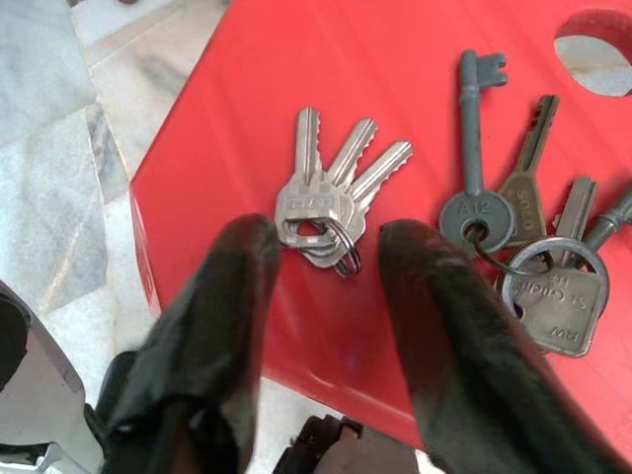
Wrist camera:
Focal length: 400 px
Query: how far away is point <395, 159> from point <64, 251>
(in mm) A rough figure will do.
Result: 656
Query: I want the one farther from the camera, point <21, 48> or point <328, 149>.
Result: point <21, 48>
Query: Point <395, 159> vs point <64, 251>, which is nearer the lens?
Result: point <395, 159>
Query: Order point <575, 122> and point <15, 272> by distance to the camera: which is closest?
Result: point <575, 122>
Query: Give me the range from the camera to point <148, 258>. (in mm) A rough figure will do.
Result: 123
